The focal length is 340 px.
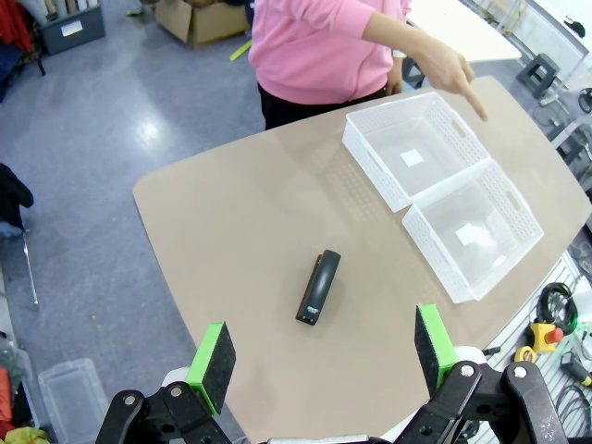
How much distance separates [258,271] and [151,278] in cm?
102.5

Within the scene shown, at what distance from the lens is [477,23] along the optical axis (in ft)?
3.994

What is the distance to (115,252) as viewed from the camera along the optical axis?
139.0 centimetres

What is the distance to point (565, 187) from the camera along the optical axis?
0.816 metres

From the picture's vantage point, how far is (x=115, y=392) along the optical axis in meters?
1.129

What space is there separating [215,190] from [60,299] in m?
1.201

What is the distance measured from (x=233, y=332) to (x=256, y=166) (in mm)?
310

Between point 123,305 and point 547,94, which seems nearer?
point 123,305

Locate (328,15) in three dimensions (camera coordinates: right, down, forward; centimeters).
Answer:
(5.5, -37.7, 51.2)

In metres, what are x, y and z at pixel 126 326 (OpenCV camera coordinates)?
(-0.732, 0.424, 1.264)

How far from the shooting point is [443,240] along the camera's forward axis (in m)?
0.635

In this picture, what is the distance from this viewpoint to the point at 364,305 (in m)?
0.553

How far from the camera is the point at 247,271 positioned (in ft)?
1.781

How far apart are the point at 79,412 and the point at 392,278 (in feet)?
4.488

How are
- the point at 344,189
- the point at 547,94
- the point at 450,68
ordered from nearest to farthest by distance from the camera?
the point at 450,68, the point at 344,189, the point at 547,94

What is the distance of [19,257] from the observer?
126.5cm

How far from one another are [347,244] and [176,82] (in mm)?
1835

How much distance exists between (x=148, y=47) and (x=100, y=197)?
128.5cm

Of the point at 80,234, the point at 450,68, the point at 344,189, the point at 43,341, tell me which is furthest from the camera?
the point at 80,234

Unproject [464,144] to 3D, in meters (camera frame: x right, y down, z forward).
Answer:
(0.398, -0.197, 0.717)

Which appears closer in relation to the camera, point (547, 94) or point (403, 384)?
point (403, 384)

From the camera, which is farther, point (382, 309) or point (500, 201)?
point (500, 201)

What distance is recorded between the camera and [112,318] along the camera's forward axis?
1.263 meters
